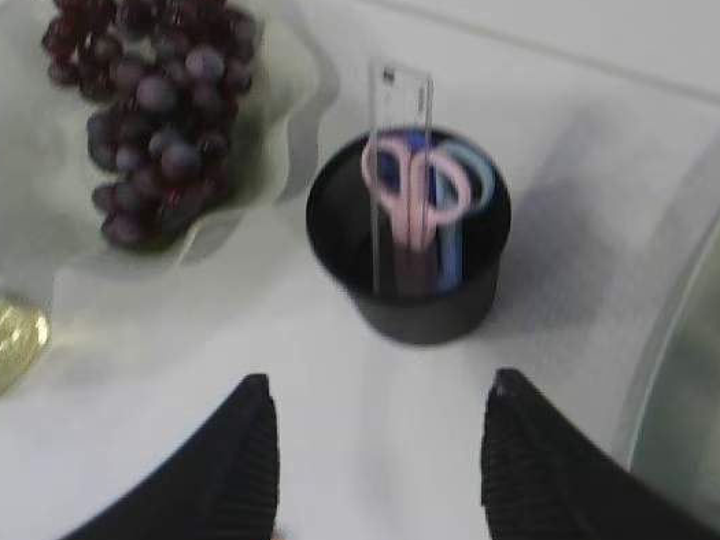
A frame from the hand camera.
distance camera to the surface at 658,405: 321 mm
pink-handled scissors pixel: 416,195
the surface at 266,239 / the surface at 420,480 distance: 155 mm
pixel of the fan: not in frame
